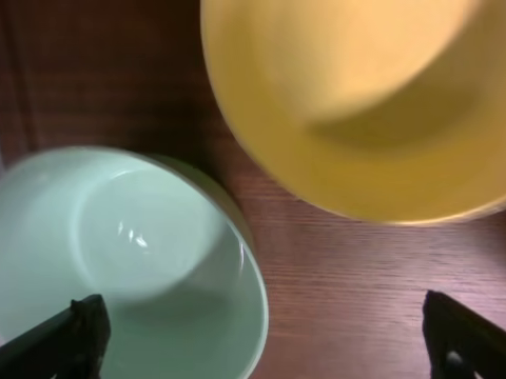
Would the green bowl at [106, 221] be on the right or left hand side of a person facing the camera head-on?
right
If the image were cropped to keep only x >= width / 2, would the part of the green bowl at [106, 221] be cut out?
yes
